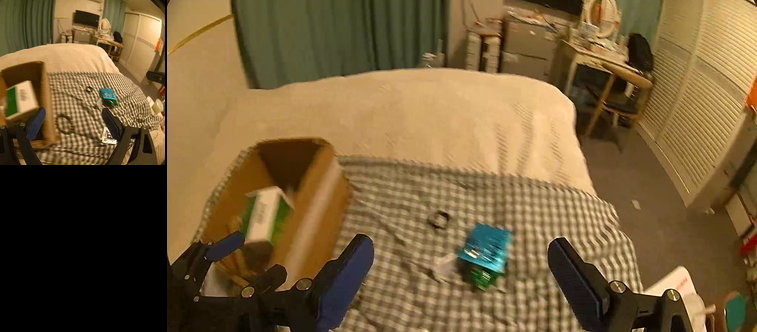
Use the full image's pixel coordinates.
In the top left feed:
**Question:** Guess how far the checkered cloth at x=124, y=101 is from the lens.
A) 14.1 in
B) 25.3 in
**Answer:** A

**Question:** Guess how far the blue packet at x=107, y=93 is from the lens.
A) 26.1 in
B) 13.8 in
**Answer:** B

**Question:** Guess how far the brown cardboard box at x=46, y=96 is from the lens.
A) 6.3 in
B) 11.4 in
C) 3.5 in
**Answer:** A

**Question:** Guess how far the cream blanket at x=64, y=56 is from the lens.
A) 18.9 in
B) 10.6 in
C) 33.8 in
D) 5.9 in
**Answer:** A

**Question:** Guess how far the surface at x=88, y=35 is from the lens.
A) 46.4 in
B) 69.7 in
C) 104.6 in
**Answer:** B

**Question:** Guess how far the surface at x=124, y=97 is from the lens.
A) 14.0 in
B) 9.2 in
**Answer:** A

